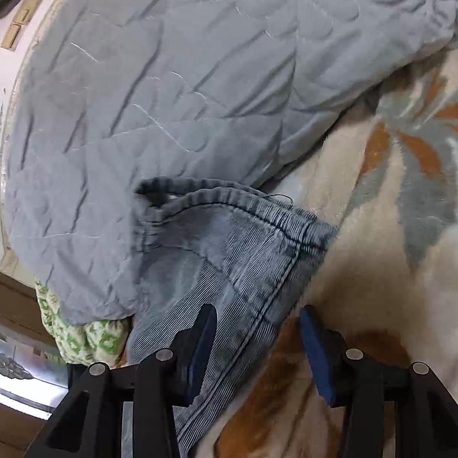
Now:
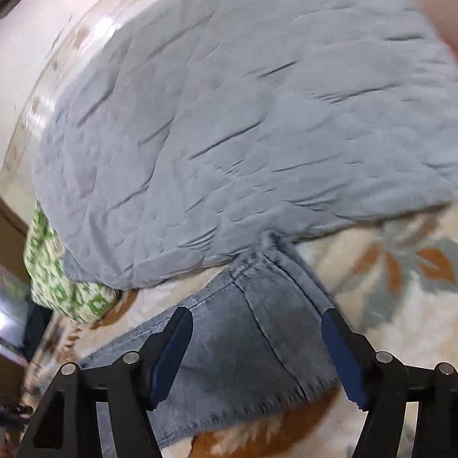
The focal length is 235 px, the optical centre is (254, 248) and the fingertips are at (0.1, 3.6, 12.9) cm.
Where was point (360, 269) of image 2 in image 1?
[370, 162]
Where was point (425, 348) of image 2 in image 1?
out of view
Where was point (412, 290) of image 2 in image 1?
out of view
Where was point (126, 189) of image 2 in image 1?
[73, 202]
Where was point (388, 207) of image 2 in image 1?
[365, 66]
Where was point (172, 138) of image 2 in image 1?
[91, 127]
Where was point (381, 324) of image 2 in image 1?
[441, 230]
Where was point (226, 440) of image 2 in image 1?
out of view
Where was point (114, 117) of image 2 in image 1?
[42, 140]
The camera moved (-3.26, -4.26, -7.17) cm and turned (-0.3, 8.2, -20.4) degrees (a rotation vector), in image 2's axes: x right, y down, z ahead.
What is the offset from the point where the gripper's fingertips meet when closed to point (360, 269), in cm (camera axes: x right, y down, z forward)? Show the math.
Match in image 1: (370, 162)
Lens distortion: noticeable, but triangulation still works here
Corrected for the turn = (370, 162) rotated by (0.3, -8.2, 20.4) degrees = (352, 203)
Disparity in y = 203 - 269 = -66 px
Pixels from centre = 203 - 248 = -45 px
Depth = (focal length * move down - pixels from centre * move ahead) / disparity = (235 * (-4.26) - (-45) * (-7.17)) / (-66) = (-1001.1 - 322.65) / (-66) = -1323.75 / (-66) = 20.1 cm
Right of the camera ≈ 9.7 cm
Down from the camera ≈ 1.9 cm
From the fingertips = (right, down, depth) - fingertips = (9.7, 1.9, 20.1) - (0.1, 3.6, 12.9) = (9.6, -1.7, 7.2) cm
Between the fingers? no
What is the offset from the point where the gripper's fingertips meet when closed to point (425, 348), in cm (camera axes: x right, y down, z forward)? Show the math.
Match in image 1: out of view, so can't triangulate
Estimated depth ≈ 13.5 cm
Right of the camera ≈ 13.4 cm
Down from the camera ≈ 7.8 cm
From the fingertips = (right, down, depth) - fingertips = (13.4, 7.8, 13.5) - (0.1, 3.6, 12.9) = (13.3, 4.2, 0.6) cm
Between the fingers? no
